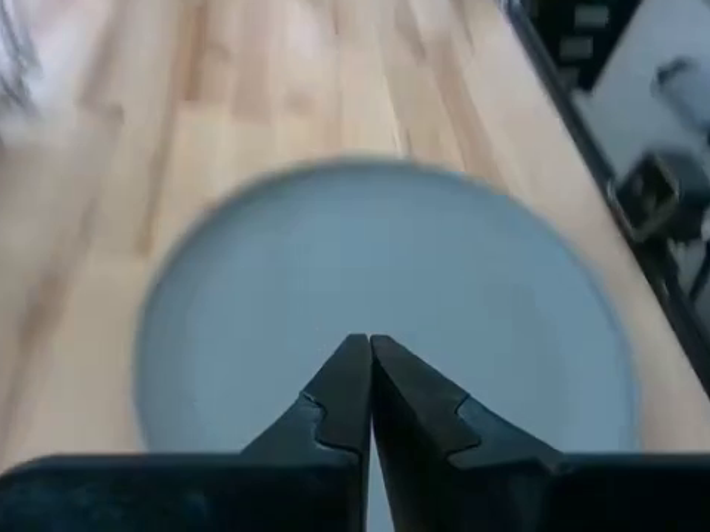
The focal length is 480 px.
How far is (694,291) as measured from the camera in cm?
31.7

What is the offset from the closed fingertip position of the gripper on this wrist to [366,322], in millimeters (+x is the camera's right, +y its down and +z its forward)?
(3, 14, 174)

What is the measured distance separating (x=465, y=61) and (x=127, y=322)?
37.4 cm

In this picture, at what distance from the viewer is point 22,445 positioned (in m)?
0.226

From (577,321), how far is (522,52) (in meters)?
0.297

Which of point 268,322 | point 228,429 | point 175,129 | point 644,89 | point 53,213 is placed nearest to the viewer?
point 228,429

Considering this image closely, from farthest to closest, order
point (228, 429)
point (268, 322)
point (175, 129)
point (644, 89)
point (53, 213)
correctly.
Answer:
point (644, 89), point (175, 129), point (53, 213), point (268, 322), point (228, 429)

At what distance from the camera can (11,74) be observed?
1.212 feet

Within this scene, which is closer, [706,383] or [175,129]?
[706,383]

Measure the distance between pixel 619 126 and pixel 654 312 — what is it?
173.8 cm

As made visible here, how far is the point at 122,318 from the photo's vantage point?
0.271 metres

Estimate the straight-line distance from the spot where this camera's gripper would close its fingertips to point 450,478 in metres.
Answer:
0.053

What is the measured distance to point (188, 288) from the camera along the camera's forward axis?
285mm

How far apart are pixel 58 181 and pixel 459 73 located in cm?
34.7

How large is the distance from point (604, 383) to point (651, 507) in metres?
0.269

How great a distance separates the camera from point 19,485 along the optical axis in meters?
0.032

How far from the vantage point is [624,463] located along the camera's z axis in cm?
3.6

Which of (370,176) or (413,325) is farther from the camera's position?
(370,176)

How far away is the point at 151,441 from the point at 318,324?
108 millimetres

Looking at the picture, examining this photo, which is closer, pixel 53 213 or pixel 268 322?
pixel 268 322

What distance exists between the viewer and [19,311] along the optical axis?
0.268m

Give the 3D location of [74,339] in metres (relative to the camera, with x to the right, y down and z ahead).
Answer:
(-0.159, 0.042, 0.261)

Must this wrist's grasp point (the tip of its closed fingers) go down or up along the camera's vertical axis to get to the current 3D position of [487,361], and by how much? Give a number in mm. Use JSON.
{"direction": "down", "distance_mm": 34}

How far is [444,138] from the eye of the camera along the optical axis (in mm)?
389

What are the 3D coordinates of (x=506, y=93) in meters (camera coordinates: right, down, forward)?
(0.133, -0.152, 0.430)

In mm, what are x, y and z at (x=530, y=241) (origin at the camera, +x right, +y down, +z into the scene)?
(117, -16, 330)

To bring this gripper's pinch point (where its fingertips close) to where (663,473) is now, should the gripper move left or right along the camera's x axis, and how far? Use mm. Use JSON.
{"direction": "right", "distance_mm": 19}
